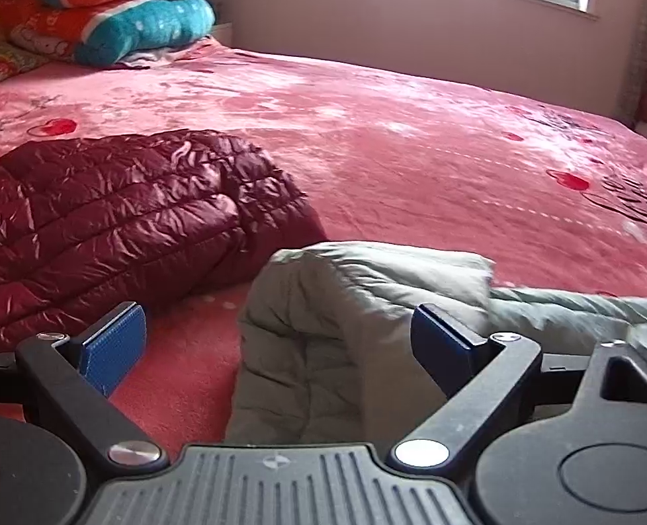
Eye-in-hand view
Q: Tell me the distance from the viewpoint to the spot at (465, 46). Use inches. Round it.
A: 84 inches.
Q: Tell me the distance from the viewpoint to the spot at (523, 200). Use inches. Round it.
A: 25 inches.
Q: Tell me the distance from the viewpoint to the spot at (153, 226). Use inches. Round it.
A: 13 inches.
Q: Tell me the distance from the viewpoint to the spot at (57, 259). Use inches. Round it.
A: 11 inches.
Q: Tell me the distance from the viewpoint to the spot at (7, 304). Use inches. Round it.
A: 9 inches.
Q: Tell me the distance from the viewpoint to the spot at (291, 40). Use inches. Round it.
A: 88 inches.
